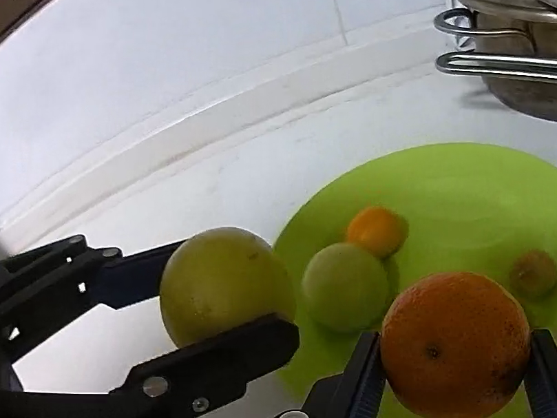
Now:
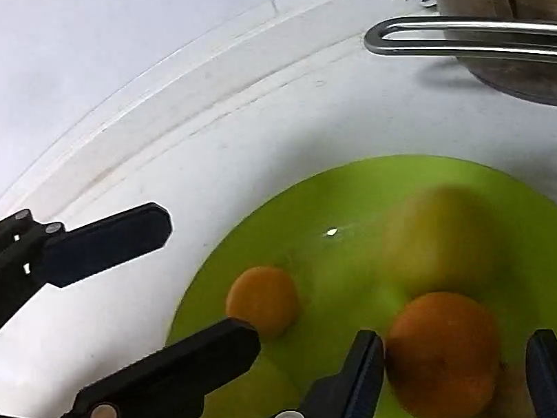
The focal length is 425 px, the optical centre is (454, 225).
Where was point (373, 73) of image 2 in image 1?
[422, 97]
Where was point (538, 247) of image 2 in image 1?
[548, 197]
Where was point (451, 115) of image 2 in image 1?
[485, 126]
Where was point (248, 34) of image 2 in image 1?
[323, 57]
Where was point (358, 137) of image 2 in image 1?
[415, 137]
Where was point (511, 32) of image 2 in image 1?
[531, 65]
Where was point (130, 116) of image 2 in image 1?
[213, 109]
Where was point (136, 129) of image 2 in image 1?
[216, 122]
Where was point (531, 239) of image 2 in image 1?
[544, 192]
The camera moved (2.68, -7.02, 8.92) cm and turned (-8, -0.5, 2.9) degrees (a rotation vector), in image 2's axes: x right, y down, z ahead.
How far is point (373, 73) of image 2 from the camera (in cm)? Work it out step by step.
In image 1: (422, 97)
Lens distortion: too large to triangulate
Depth by eye ~ 31.4 cm
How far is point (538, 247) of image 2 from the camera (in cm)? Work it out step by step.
In image 1: (548, 197)
Lens distortion: small
Without the rotation = (548, 197) rotated by (8, 0.5, -2.9) degrees = (551, 131)
Disparity in y = 131 - 247 = -116 px
Pixels from centre = 131 - 225 = -94 px
Depth = (focal length * move down - pixels from centre * move ahead) / disparity = (425 * (-7.02) - (-94) * 8.92) / (-116) = (-2983.5 - (-838.48)) / (-116) = -2145.02 / (-116) = 18.5 cm
